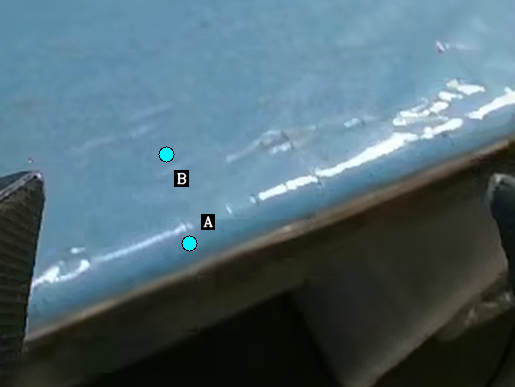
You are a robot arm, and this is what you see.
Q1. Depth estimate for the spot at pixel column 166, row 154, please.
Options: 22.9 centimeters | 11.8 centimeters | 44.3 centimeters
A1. 22.9 centimeters

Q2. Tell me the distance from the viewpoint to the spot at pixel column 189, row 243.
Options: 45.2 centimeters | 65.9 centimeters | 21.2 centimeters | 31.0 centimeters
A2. 21.2 centimeters

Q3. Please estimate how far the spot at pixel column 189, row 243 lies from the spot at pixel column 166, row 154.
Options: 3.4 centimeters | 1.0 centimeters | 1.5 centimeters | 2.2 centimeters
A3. 3.4 centimeters

